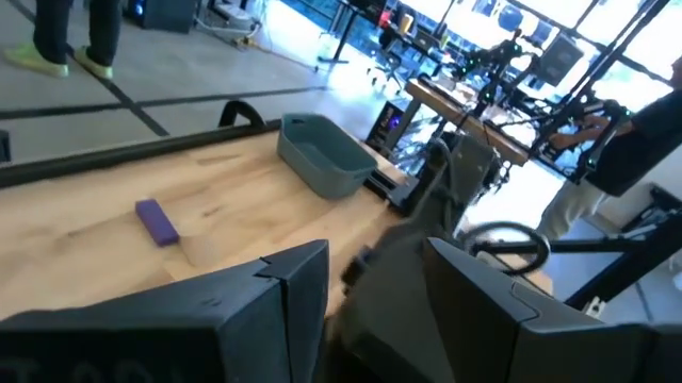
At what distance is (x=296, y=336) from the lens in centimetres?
6.6

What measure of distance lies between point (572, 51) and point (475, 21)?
154.5 centimetres

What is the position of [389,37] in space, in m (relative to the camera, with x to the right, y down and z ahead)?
(0.587, -2.053, 4.487)

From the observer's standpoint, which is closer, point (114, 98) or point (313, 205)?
point (313, 205)

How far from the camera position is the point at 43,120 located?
164.8 cm

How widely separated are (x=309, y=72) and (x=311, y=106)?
89.2 centimetres

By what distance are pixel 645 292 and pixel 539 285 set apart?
3.519 meters

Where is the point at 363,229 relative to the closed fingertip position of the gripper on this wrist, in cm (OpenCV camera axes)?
(2.7, 4.7, 55.9)

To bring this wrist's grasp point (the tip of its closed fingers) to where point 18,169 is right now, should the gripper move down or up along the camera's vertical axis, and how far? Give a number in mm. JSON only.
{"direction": "up", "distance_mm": 50}

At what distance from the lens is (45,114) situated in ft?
5.520

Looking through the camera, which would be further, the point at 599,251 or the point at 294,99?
the point at 294,99

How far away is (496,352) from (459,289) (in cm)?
1.6

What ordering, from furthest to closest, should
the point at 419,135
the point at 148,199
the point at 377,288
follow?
1. the point at 419,135
2. the point at 148,199
3. the point at 377,288

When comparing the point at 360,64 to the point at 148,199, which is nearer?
the point at 148,199

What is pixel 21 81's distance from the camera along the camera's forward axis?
1.791 meters

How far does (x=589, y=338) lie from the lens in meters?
0.042

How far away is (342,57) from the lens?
15.672 feet

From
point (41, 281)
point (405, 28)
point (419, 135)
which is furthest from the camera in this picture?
point (405, 28)

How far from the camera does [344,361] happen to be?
6.43 inches

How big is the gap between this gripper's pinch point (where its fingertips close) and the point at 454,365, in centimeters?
3.8

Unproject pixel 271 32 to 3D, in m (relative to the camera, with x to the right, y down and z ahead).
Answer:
(-0.924, -2.050, 4.330)

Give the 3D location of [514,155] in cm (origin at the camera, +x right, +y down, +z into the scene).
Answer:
(88.3, -20.3, 178.8)

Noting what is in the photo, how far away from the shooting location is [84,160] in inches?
18.85

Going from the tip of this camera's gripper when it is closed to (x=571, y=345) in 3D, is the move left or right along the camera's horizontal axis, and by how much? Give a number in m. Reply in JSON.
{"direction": "right", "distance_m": 0.020}

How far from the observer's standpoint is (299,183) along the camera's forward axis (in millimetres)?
693

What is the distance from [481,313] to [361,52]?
17.029 ft

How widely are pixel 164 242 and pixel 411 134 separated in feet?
8.528
